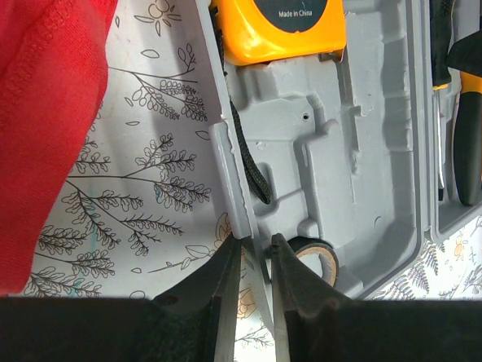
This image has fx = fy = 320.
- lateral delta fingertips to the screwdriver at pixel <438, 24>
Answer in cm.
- Something like 10.6 cm right.
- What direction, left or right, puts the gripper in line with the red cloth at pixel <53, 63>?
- Pretty sure it's left.
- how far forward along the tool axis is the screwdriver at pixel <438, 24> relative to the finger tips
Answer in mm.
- 113 mm ahead.
